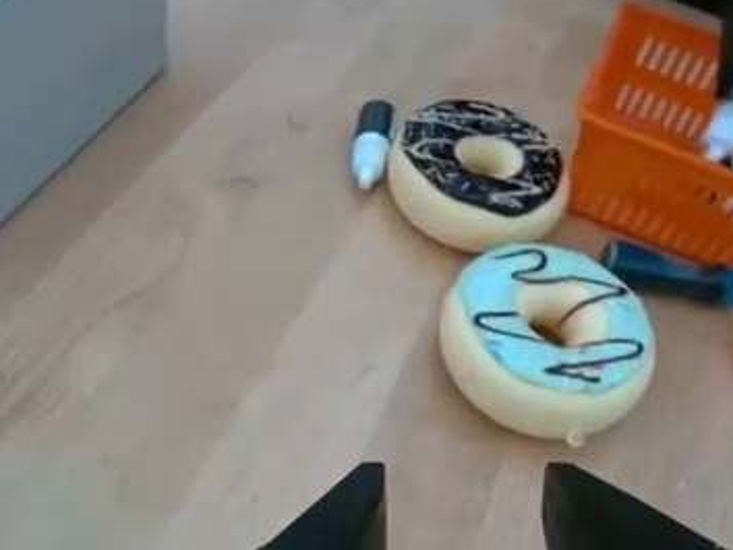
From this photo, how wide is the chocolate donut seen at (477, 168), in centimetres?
7.7
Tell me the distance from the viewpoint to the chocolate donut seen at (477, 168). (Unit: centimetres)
30.9
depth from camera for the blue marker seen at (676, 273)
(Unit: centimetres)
29.4
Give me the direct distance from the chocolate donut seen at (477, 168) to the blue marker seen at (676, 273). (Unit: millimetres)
101
